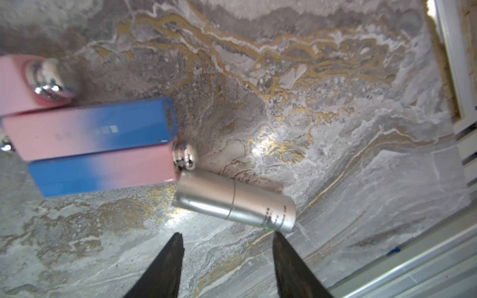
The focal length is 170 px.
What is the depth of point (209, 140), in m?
0.10
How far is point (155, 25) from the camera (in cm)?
8.0
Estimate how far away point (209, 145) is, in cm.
10.4
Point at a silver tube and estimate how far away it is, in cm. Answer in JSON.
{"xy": [209, 194], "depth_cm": 9.3}
